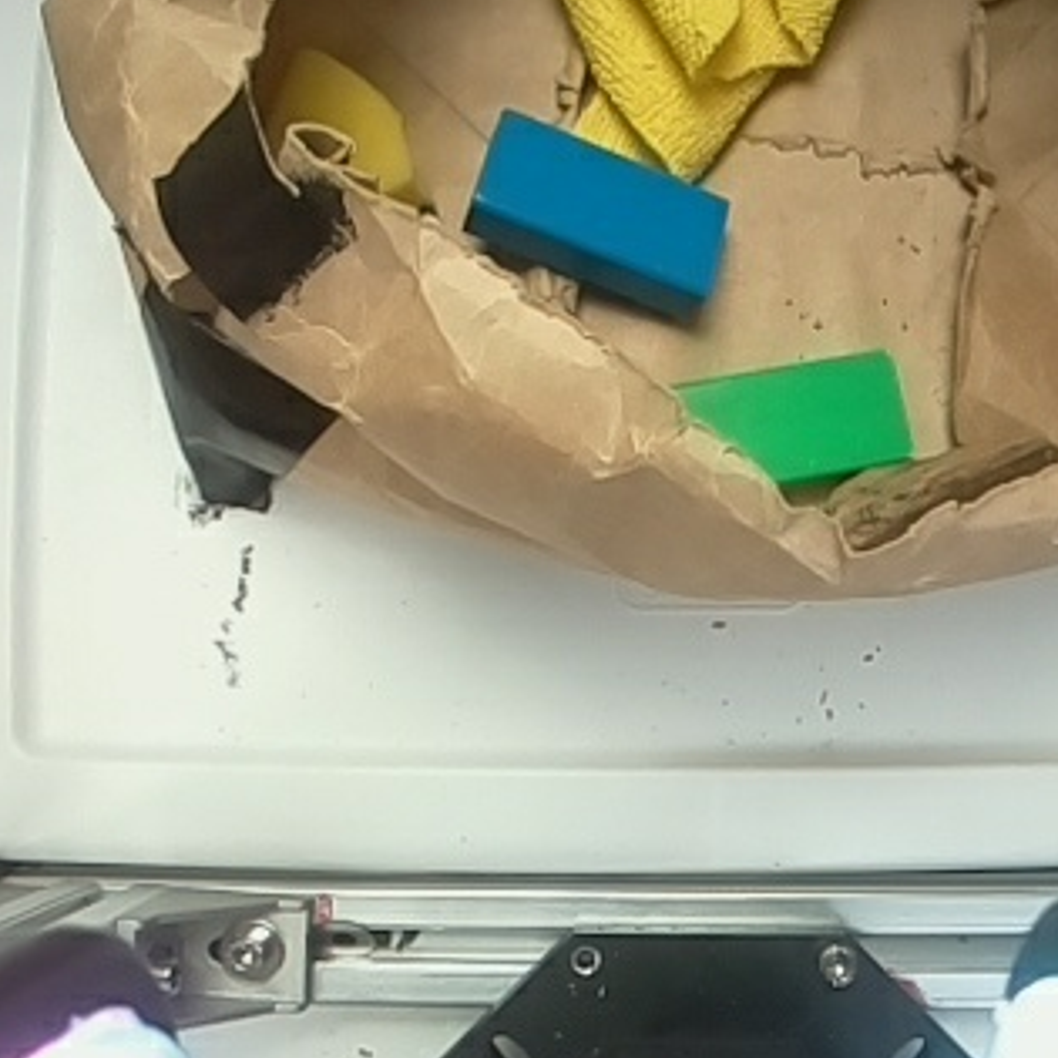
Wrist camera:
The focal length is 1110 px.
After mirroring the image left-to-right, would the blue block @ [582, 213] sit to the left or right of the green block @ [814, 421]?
right
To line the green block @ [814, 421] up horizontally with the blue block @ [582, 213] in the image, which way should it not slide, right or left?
right
